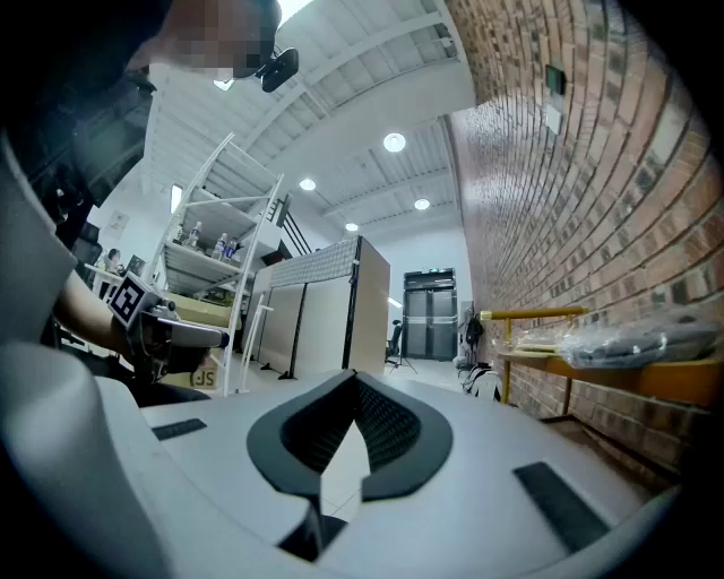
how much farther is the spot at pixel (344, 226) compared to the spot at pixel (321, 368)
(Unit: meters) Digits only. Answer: 6.59
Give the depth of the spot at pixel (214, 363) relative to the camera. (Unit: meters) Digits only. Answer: 0.81
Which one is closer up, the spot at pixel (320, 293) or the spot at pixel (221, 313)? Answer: spot at pixel (221, 313)
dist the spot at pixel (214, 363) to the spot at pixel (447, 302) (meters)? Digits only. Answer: 6.37
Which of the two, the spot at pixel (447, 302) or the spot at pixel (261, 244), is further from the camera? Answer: spot at pixel (447, 302)
